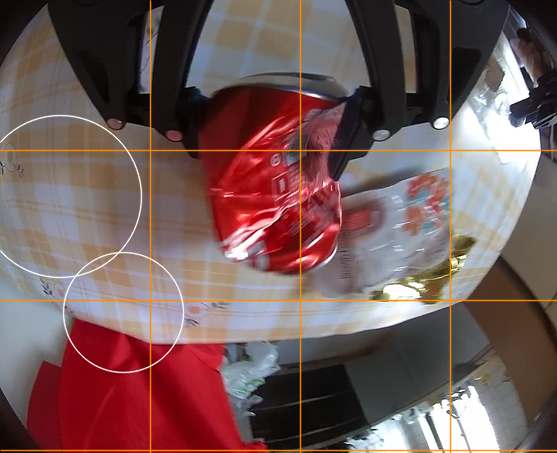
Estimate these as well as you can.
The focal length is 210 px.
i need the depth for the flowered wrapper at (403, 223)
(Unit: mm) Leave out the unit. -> 168
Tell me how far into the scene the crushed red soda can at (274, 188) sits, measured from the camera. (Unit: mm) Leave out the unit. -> 91
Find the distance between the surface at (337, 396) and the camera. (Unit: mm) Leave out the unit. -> 1290
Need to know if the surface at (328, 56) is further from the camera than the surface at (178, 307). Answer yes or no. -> No.
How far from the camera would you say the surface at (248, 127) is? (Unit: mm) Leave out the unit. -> 71
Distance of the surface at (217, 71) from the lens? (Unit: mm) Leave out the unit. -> 97
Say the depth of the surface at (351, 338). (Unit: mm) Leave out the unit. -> 1439
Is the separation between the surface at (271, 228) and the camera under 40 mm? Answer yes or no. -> No.
